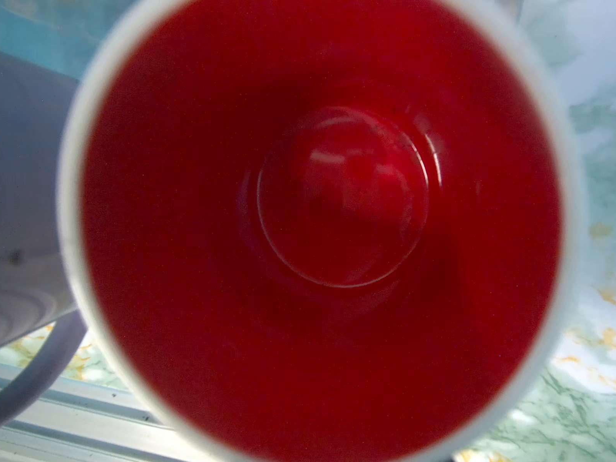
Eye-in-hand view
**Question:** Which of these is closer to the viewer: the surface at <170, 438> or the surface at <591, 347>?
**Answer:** surface at <591, 347>

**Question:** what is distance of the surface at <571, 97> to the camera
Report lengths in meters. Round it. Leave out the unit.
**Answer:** 0.09

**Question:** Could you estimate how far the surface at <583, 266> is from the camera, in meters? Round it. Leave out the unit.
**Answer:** 0.10

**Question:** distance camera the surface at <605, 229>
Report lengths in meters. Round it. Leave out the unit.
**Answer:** 0.10

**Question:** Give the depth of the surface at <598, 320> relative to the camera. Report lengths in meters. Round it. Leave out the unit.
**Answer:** 0.10

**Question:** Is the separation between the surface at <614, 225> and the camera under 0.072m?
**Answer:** no

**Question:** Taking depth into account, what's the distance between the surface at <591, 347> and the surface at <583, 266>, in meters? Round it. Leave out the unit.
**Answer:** 0.04

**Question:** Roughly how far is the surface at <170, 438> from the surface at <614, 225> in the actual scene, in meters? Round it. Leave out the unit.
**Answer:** 0.27

